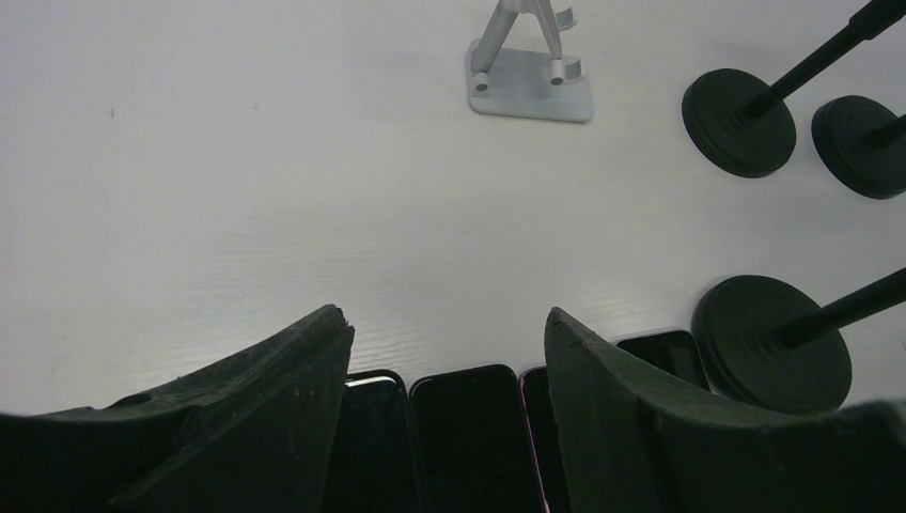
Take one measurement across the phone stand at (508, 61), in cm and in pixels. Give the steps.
Actual size ≈ 8.8 cm
Edge pixels: (466, 61), (580, 61)
Size in pixels = 580 - 466 = 114 px
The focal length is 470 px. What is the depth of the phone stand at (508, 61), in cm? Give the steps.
Distance = focal length * actual size / size in pixels = 470 * 8.8 / 114 = 36.3 cm
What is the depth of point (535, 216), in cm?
35.6
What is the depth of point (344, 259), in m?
0.312
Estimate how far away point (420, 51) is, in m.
0.383
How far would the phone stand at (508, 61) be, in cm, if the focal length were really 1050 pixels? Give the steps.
Distance = focal length * actual size / size in pixels = 1050 * 8.8 / 114 = 81.1 cm
